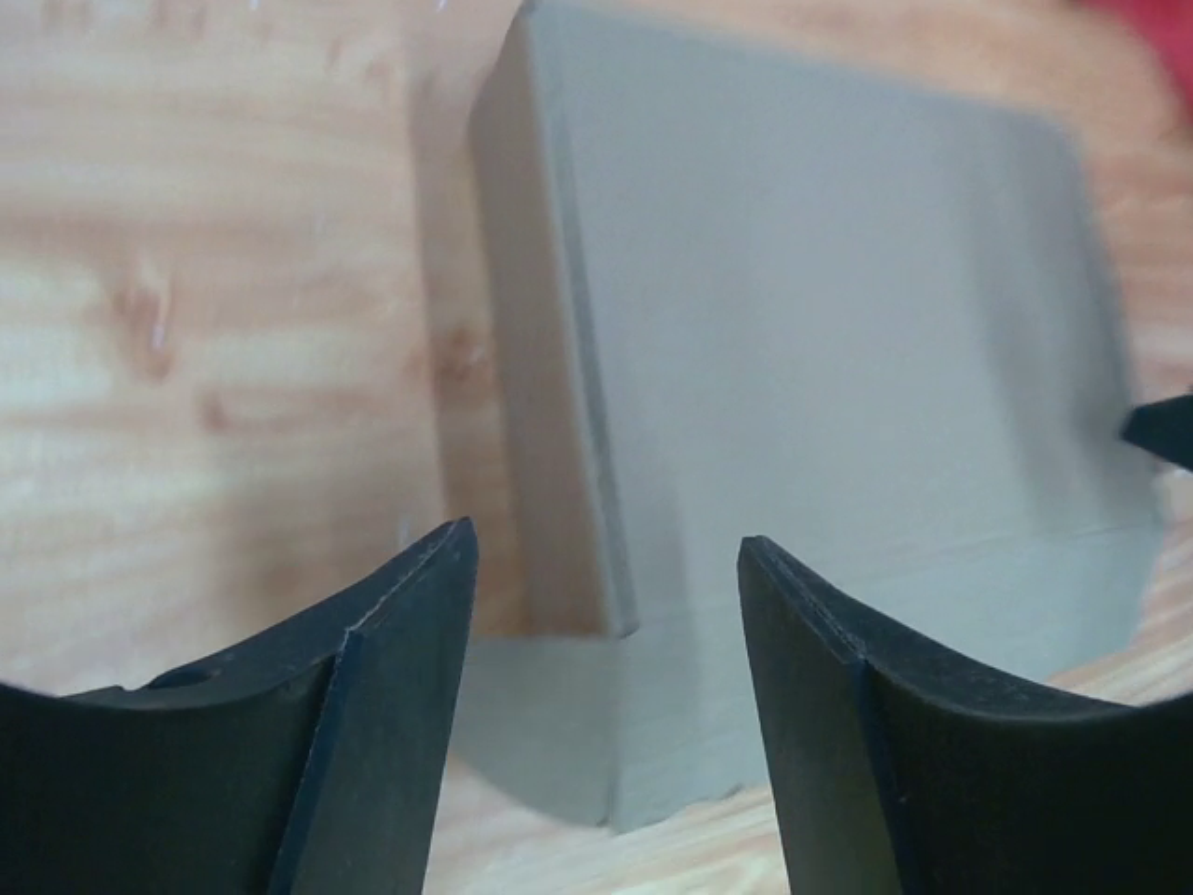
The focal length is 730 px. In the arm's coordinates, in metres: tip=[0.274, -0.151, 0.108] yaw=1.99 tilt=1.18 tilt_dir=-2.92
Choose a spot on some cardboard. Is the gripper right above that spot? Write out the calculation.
Cardboard: at (806, 306)
Going straight down, the gripper lands at: (477, 579)
Gap right in the picture: about 0.083 m
Gap up in the picture: about 0.086 m
Picture right, in the arm's axes = (cos(yaw), sin(yaw)) = (cos(1.99), sin(1.99)) = (-0.407, 0.913)
Picture up, in the arm's axes = (-sin(yaw), cos(yaw)) = (-0.913, -0.407)
Move = gap right * picture right + gap up * picture up = 0.083 * (-0.407, 0.913) + 0.086 * (-0.913, -0.407) = (-0.112, 0.041) m
Target = tip + move = (0.274, -0.151) + (-0.112, 0.041) = (0.162, -0.110) m
Distance to move = sqrt((-0.112)^2 + 0.041^2) = 0.119 m
Lined up (within 0.02 m)? 0.119 >= 0.02, so no
